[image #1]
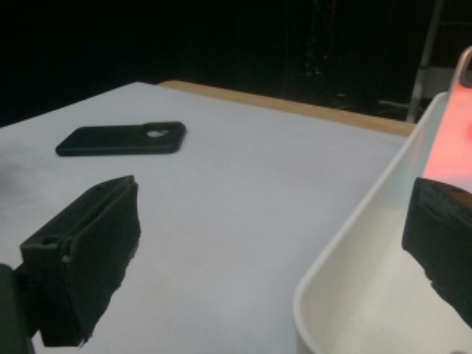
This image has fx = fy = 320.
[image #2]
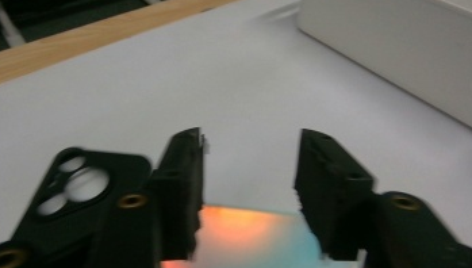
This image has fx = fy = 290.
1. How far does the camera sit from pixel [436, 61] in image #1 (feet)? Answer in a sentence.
Pixel [436, 61] in image #1 appears at a camera distance of 4.9 feet.
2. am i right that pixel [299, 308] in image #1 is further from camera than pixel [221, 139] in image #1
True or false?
false
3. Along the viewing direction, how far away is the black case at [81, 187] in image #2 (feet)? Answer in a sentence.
From where the picture was taken, the black case at [81, 187] in image #2 is about 0.7 feet away.
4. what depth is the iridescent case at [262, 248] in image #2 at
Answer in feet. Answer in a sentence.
The iridescent case at [262, 248] in image #2 appears at a camera distance of 0.6 feet.
